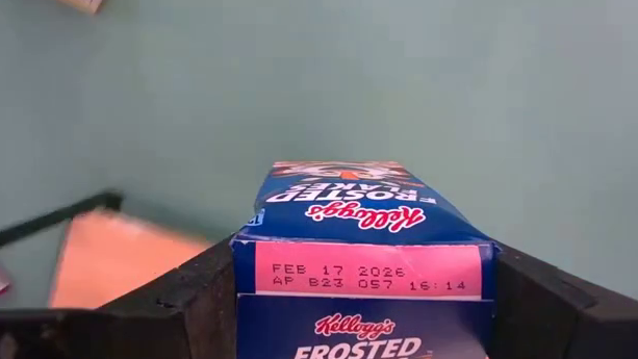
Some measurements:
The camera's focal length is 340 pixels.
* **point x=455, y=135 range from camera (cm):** 26.2
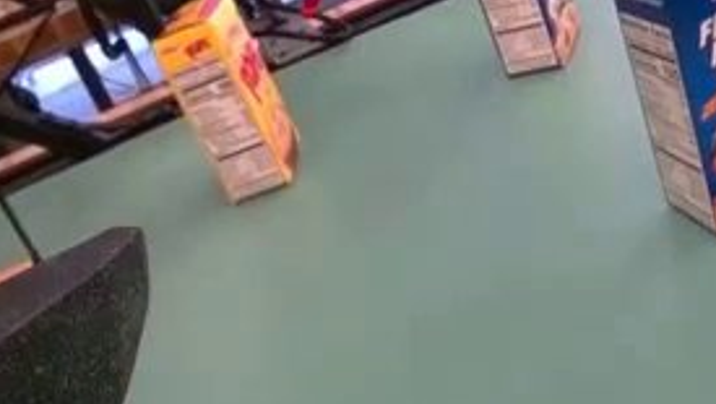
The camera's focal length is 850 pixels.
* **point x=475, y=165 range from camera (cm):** 49.5
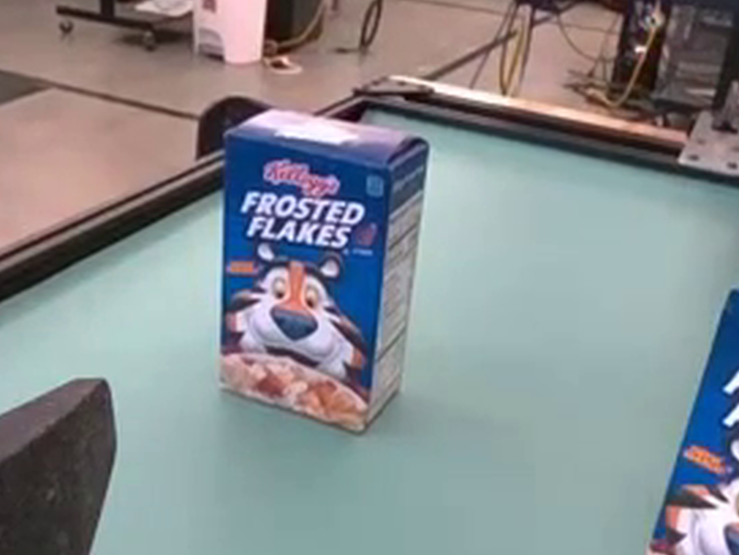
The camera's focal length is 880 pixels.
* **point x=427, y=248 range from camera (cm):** 56.5
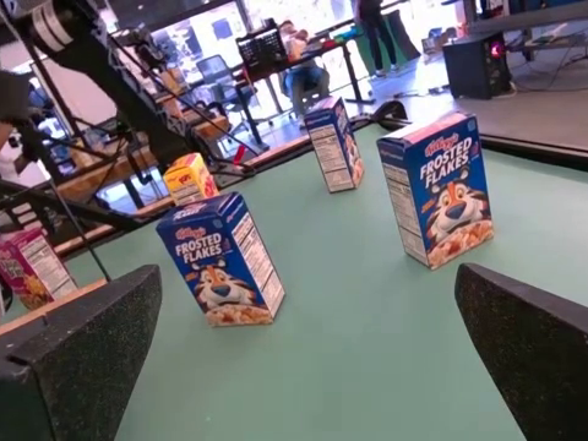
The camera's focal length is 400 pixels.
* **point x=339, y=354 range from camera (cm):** 32.0
